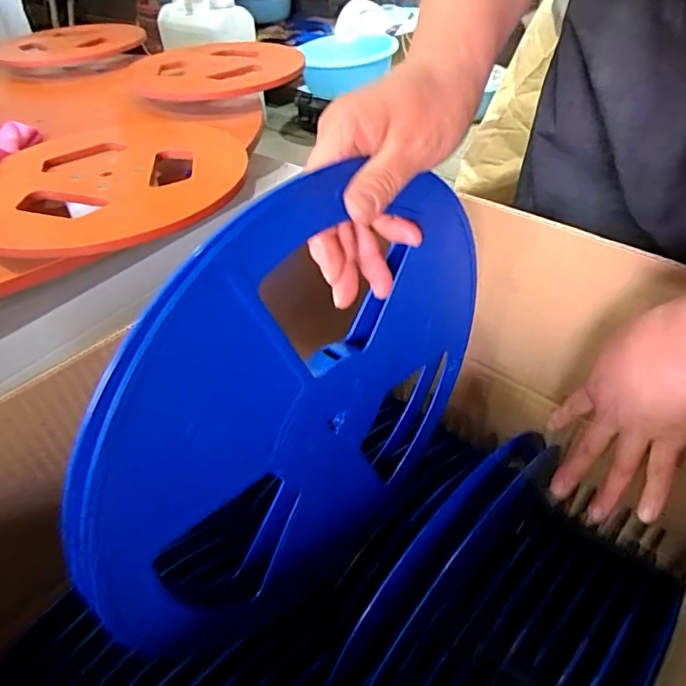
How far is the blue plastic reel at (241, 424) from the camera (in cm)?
34.2
